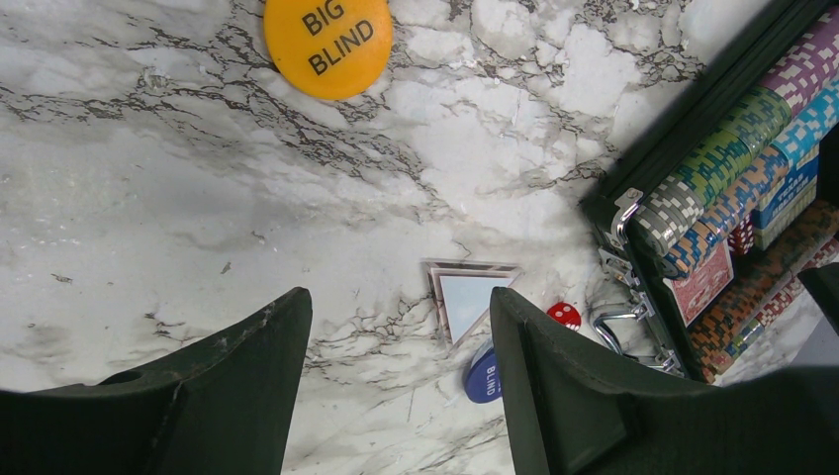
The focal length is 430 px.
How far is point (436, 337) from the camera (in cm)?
26.5
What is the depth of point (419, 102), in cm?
19.1
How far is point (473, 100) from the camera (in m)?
0.203
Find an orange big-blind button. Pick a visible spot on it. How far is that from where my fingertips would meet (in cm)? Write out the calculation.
Where the fingertips would meet: pixel (402, 297), depth ≈ 14.9 cm
Orange big-blind button: pixel (327, 35), depth ≈ 15.8 cm
Forward = object depth - fingertip depth = 15.8 - 14.9 = 0.9 cm
Right of the fingertips ≈ -2.8 cm
Down from the fingertips ≈ -9.6 cm
Straight-line distance = √(forward² + right² + down²) = √(0.9² + (-2.8)² + (-9.6)²) = 10.0 cm
